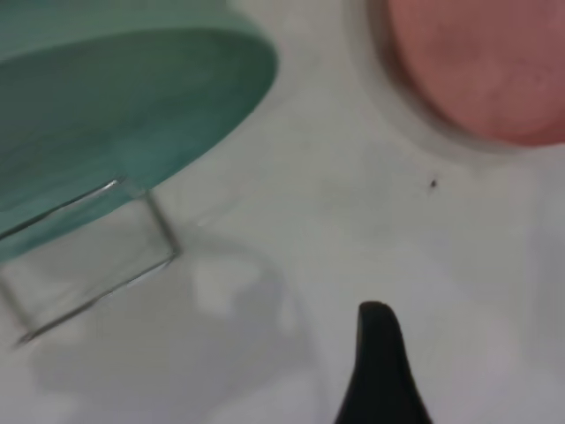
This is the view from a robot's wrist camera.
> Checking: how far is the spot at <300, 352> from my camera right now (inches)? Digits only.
13.1
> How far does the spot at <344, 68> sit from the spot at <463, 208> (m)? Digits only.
0.126
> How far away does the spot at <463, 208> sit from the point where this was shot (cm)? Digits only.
37.8
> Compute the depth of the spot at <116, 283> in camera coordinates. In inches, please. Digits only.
12.1
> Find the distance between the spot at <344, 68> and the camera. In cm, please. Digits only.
36.3
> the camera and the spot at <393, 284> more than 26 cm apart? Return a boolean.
True
